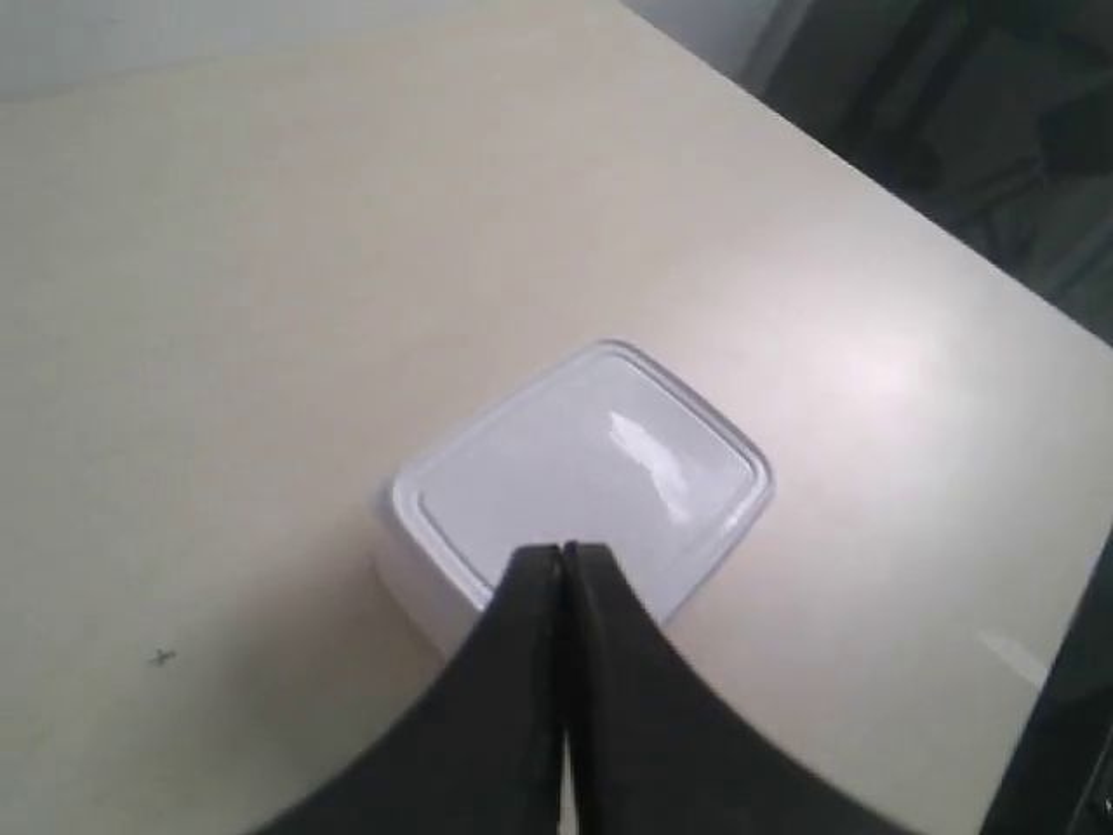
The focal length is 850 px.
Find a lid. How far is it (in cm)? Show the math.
Location: (609, 453)
Edge pixels: (494, 405), (686, 597)
Span in pixels = √((686 − 494)² + (597 − 405)²) = 272 px
True span ≈ 12.7 cm
Distance from the camera = focal length × true span ÷ span in pixels = 850 × 12.7 ÷ 272 = 39.7 cm
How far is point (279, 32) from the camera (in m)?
0.671
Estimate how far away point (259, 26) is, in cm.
65.4
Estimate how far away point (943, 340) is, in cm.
68.9
